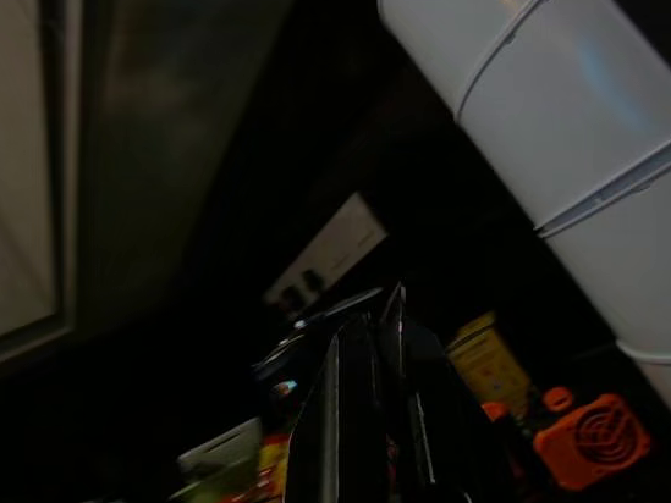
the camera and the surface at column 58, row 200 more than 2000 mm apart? No
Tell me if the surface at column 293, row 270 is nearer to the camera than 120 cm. Yes
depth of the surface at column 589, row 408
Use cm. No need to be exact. 40 cm
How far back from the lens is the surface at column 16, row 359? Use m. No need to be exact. 1.01 m
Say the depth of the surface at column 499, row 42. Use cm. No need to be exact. 29 cm
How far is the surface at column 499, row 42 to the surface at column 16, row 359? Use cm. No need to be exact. 110 cm
